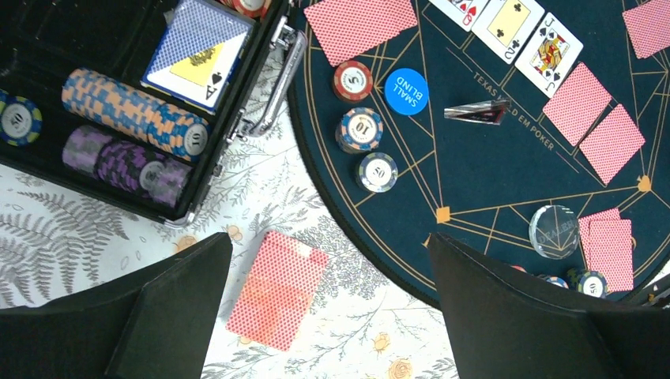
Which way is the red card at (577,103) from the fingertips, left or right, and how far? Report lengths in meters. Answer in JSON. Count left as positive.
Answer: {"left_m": -0.298}
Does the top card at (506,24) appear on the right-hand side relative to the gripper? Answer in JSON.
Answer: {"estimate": true}
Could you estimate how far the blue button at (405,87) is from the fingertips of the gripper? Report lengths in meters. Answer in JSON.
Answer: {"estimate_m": 0.259}
